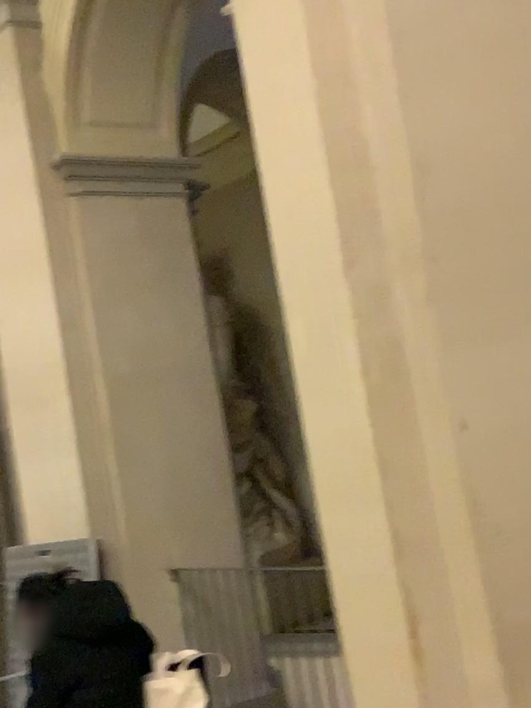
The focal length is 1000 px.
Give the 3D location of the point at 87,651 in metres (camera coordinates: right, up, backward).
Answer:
(-0.61, -1.01, -3.35)

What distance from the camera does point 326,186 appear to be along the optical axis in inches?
125

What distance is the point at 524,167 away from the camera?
3.18 meters

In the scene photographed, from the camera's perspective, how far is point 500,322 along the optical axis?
10.0 ft

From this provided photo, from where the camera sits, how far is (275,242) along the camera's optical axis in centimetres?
355

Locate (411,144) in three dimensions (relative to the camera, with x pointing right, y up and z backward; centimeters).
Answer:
(44, 63, -305)

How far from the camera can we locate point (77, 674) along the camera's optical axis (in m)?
3.31

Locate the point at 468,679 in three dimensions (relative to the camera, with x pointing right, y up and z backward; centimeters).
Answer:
(60, -97, -297)

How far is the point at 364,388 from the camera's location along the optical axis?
311 cm

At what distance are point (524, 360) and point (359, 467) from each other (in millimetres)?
603

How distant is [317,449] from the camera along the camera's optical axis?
344cm

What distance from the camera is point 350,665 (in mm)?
3438

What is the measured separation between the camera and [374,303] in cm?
313
